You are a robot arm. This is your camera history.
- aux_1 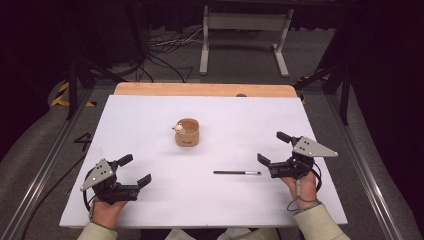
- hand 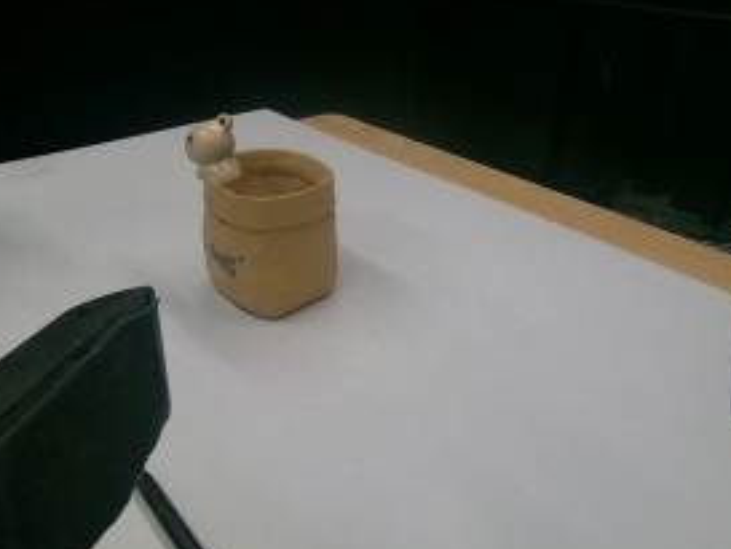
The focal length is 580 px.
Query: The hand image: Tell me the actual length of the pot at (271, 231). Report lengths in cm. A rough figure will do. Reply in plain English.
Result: 10cm.
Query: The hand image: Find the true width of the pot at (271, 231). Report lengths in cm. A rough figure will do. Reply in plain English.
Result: 7cm, roughly.
